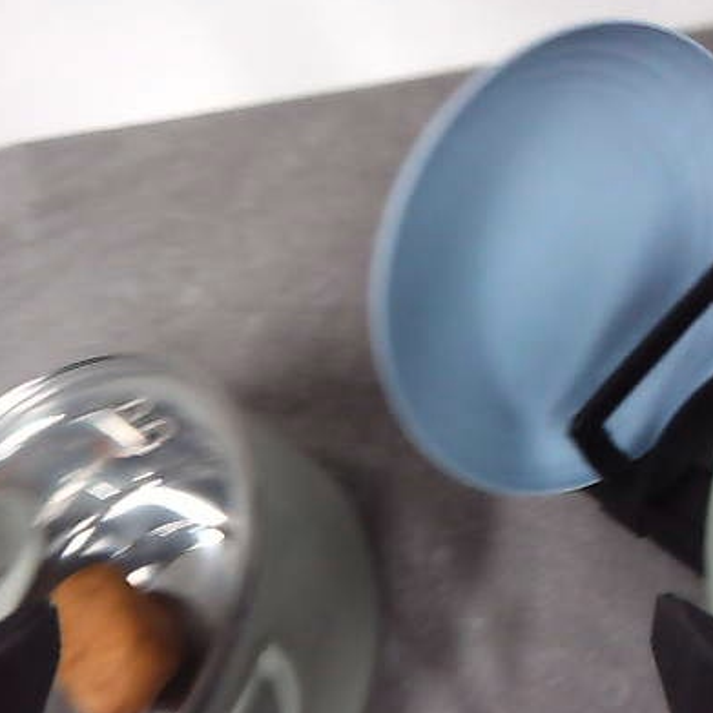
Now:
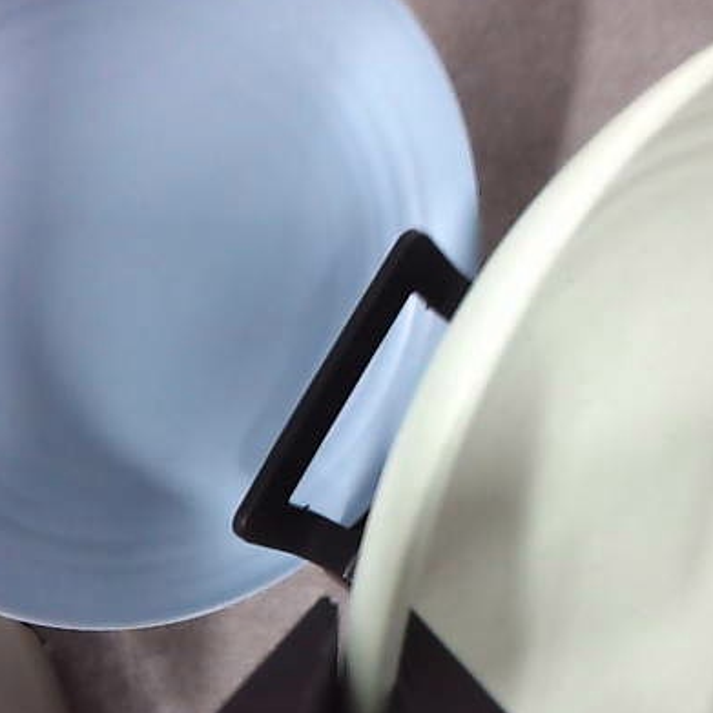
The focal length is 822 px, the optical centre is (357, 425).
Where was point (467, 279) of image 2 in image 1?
out of view
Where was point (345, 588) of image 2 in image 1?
[605, 518]
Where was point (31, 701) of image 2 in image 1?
[363, 550]
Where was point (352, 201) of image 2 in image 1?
[680, 235]
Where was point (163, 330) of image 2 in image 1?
[539, 296]
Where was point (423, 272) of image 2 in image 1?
out of view
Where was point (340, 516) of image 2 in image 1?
[627, 450]
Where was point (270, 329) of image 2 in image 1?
[604, 311]
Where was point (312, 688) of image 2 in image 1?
on the gripper
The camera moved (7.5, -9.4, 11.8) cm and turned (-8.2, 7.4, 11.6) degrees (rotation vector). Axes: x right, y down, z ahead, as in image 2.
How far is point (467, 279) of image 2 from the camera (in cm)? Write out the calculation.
Same point in image 1: out of view, so can't triangulate
Depth ≈ 26.5 cm
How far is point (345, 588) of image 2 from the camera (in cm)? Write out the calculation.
Same point in image 1: (605, 518)
Lens distortion: small
With the camera's turn undone = (605, 518) rotated by (8.2, -7.4, -11.6) degrees = (494, 360)
Disparity in y = 360 - 588 = -228 px
Pixels from centre = 360 - 425 = -65 px
Depth = (focal length · move down - pixels from centre · move ahead) / disparity = (822 · (-9.4) - (-65) · 11.8) / (-228) = (-7726.8 - (-767)) / (-228) = -6959.8 / (-228) = 30.5 cm
